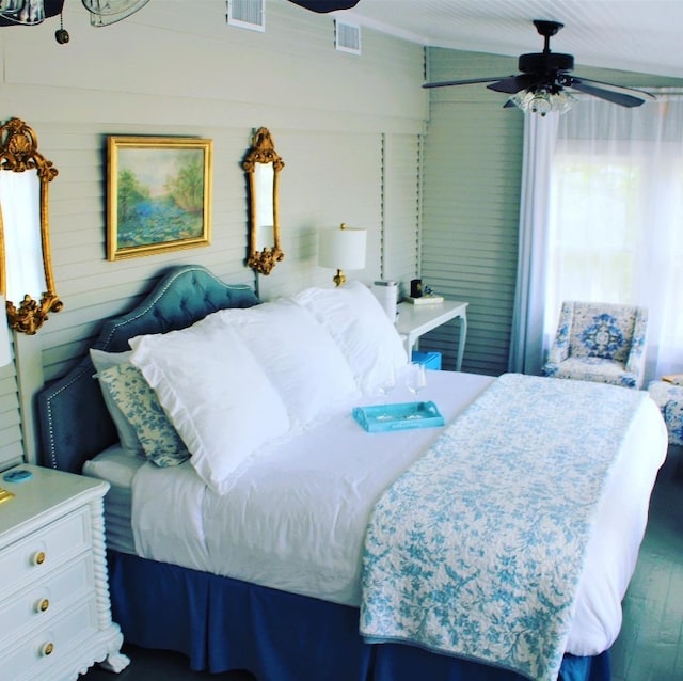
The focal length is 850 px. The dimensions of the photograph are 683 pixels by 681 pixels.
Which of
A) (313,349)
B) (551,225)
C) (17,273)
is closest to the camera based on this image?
(17,273)

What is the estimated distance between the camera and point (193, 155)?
13.0 feet

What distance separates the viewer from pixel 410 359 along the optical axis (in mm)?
5328

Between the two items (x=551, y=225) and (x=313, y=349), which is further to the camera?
(x=551, y=225)

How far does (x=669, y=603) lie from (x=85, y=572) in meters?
2.38

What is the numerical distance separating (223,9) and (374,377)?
188cm

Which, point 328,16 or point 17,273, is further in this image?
point 328,16

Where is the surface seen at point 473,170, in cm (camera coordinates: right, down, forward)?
(99, -127, 636)

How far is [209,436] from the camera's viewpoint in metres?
3.10

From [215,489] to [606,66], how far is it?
4129mm

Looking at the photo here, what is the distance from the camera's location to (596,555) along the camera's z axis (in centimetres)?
266

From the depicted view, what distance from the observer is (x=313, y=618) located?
2.96 meters

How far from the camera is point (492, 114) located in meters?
6.20

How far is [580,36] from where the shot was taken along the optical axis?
4.42 m

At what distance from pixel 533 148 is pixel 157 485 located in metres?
4.02

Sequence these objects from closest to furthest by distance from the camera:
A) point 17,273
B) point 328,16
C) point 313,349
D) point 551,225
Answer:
point 17,273 < point 313,349 < point 328,16 < point 551,225

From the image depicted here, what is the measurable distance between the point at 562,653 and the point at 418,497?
668 mm

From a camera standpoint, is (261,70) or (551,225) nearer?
(261,70)

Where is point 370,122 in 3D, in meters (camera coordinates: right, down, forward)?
(0.19, -1.41, 5.49)

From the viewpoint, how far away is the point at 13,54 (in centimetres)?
292

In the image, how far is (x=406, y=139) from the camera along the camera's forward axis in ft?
20.3

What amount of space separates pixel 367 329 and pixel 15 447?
1.80 metres

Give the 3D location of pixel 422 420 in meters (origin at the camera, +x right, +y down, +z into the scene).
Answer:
(0.35, 0.34, 3.67)
